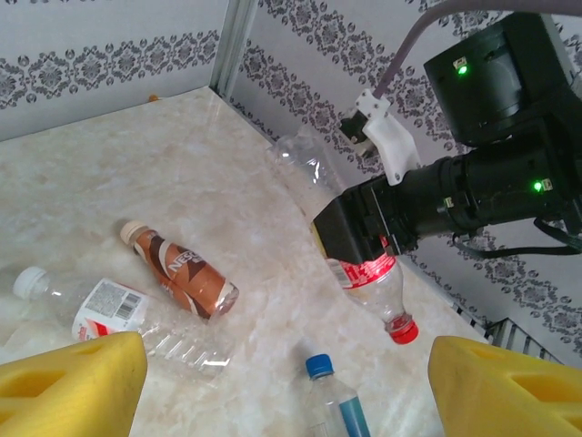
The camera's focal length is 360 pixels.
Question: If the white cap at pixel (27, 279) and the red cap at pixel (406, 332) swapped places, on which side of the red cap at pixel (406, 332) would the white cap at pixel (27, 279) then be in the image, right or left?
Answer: right

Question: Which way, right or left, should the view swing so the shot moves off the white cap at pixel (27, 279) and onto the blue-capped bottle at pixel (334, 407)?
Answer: right

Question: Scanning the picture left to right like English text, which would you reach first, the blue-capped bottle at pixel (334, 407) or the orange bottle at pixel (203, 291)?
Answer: the orange bottle

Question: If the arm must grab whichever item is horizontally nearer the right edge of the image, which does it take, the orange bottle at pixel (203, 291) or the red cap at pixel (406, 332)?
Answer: the red cap

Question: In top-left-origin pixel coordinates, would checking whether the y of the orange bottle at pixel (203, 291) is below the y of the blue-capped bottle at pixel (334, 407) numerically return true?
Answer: yes

